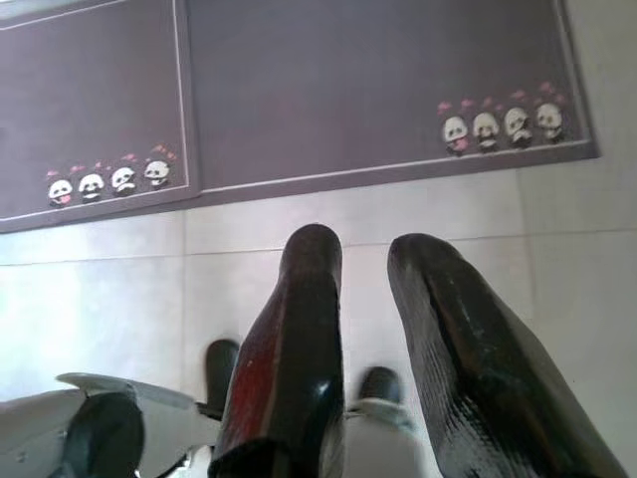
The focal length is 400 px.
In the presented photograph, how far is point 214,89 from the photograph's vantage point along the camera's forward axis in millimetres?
723

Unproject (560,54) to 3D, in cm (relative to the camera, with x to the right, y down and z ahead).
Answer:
(39.3, -29.4, 64.8)

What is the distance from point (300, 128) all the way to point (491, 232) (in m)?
0.357

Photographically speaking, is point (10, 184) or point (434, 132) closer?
point (434, 132)

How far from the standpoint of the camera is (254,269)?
68.2 centimetres

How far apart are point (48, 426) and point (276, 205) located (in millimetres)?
472

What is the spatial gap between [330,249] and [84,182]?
2.596 ft

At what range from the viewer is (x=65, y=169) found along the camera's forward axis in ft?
2.462

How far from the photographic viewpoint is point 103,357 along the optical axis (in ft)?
2.293

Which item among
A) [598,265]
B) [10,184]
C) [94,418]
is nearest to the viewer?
[94,418]

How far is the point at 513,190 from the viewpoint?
62.9cm

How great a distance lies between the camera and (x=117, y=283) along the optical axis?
713 mm

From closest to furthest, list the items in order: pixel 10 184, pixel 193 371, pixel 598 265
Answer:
pixel 598 265
pixel 193 371
pixel 10 184

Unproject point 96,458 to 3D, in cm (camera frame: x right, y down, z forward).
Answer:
(-15.1, 15.2, 27.2)

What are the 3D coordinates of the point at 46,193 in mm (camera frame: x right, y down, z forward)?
(-512, -78, 750)

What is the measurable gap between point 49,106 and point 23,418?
72.4 centimetres

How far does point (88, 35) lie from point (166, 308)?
564 millimetres

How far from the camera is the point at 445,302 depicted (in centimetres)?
6.7

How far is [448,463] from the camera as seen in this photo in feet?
0.221

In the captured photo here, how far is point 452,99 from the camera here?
65.9 cm

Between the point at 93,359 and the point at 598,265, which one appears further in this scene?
the point at 93,359

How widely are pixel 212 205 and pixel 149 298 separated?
195mm
